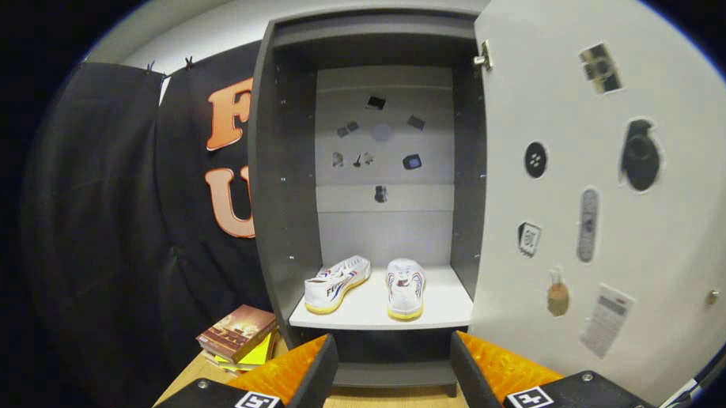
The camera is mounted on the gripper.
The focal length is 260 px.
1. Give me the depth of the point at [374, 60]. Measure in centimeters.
about 52.8 centimeters
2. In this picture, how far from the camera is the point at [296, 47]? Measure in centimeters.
about 40.4 centimeters
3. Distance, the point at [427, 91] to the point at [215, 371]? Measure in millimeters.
about 1045 millimeters
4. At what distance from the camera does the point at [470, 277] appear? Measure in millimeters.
about 464 millimeters
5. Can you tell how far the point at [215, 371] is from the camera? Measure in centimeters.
about 50.3 centimeters
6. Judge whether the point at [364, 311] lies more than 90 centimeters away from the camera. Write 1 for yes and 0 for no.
0
